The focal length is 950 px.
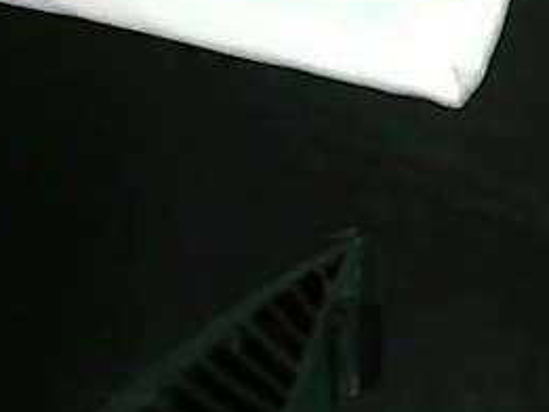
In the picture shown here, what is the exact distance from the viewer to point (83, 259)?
0.992 feet

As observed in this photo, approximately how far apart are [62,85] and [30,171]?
0.028 metres

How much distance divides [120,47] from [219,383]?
0.675 ft

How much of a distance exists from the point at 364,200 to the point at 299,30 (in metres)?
0.056

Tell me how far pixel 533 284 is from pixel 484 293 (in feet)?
0.051

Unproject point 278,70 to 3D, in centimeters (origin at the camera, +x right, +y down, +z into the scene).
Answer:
(0.1, -4.2, 29.3)

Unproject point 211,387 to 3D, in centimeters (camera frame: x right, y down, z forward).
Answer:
(-0.6, 1.9, 10.5)

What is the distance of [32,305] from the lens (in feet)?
0.999

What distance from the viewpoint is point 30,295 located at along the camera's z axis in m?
0.304

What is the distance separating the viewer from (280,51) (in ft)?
0.955

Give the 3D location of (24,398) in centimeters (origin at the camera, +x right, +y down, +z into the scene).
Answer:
(-7.4, 5.7, 30.7)

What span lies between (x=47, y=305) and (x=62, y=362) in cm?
1.8

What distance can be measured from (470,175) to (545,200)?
25mm

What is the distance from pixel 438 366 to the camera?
0.298 metres

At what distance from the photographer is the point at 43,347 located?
1.002 ft

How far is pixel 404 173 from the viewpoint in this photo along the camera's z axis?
0.963 ft

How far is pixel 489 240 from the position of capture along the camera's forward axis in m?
0.294

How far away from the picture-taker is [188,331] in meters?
0.301
